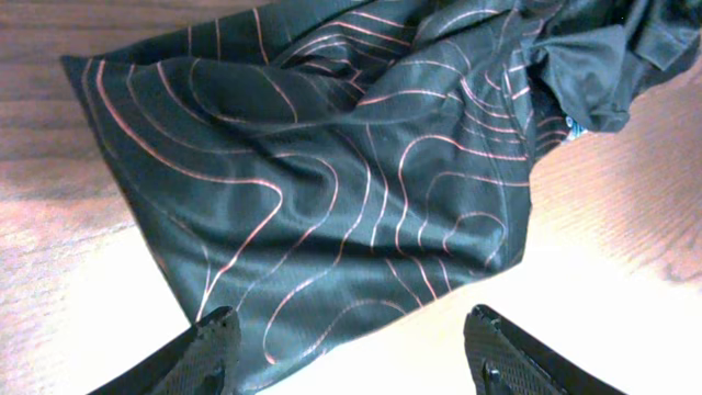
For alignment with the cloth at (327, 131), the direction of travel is left.
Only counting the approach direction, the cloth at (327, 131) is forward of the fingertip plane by 3.5 inches.
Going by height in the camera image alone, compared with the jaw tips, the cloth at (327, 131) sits higher.
